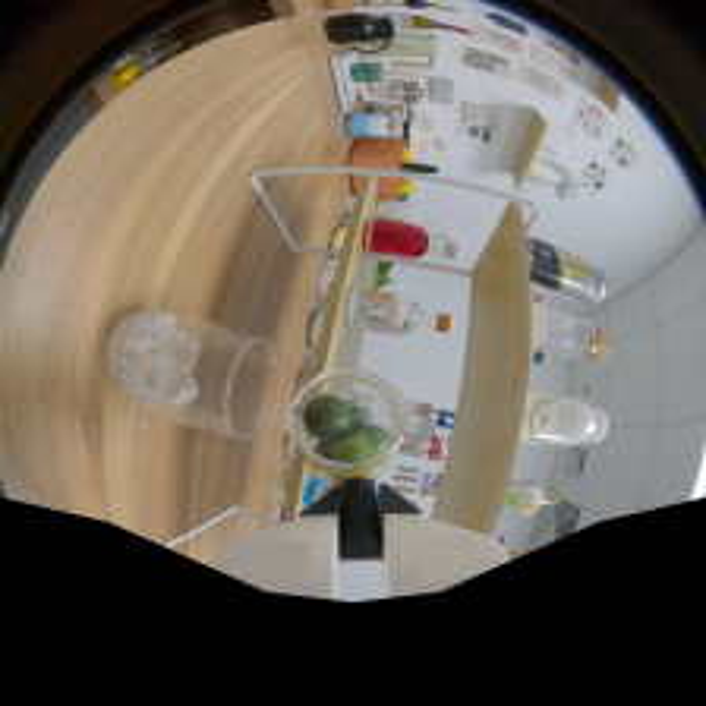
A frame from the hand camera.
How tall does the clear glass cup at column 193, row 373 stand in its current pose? around 0.134 meters
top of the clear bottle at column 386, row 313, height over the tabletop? around 0.246 meters
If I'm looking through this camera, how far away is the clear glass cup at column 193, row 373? around 0.127 meters
